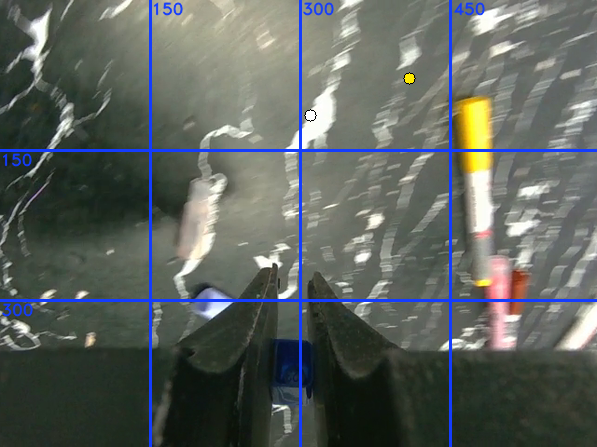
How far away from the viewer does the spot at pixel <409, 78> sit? 0.184 m
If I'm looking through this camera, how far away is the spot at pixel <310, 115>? 0.170 m
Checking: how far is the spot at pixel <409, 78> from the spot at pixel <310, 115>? 0.052 m
